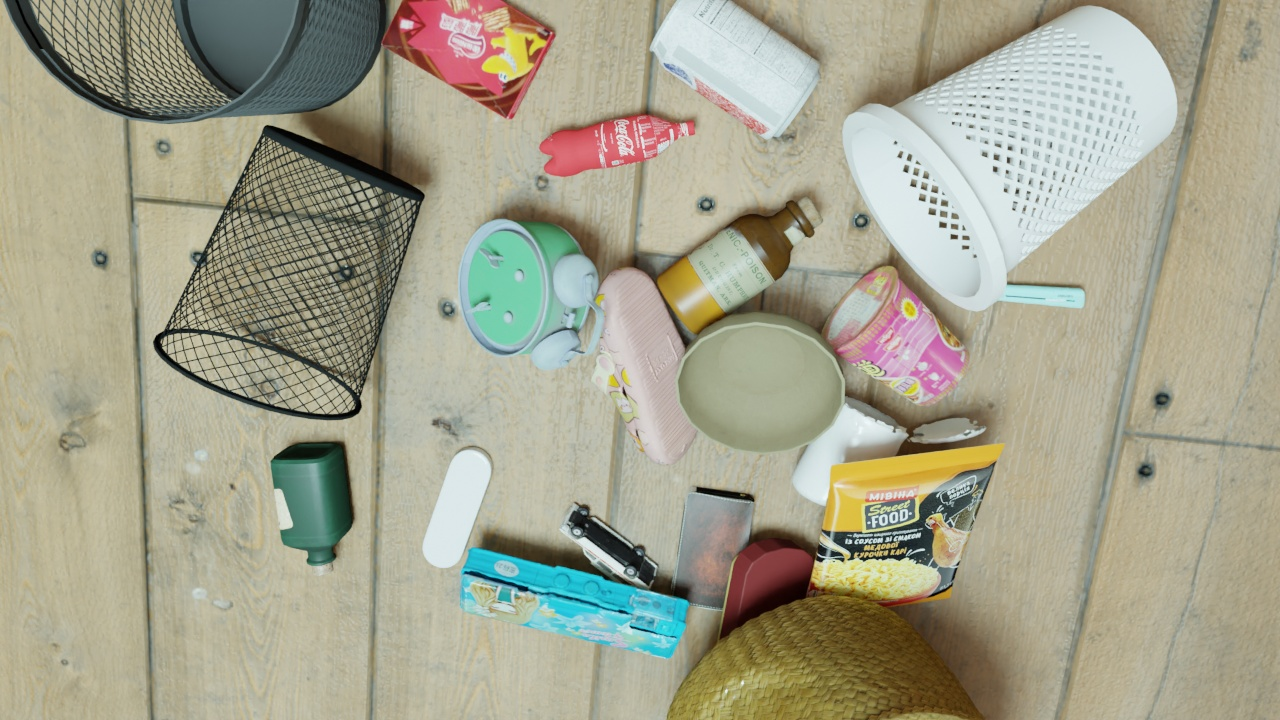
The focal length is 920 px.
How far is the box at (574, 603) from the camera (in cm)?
92.8
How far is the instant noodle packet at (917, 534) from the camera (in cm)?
86.3
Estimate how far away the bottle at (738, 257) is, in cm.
84.3
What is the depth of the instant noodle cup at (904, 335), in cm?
84.4
